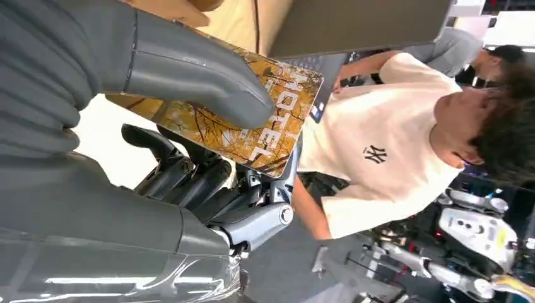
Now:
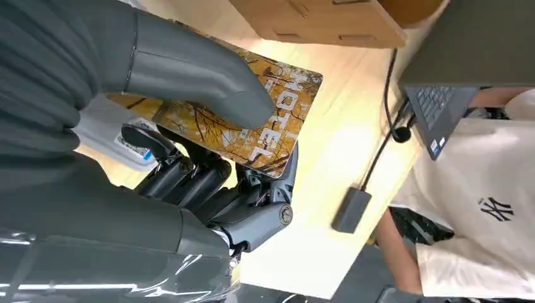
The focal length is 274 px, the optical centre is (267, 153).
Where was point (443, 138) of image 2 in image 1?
[321, 103]
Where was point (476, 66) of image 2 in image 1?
[310, 40]
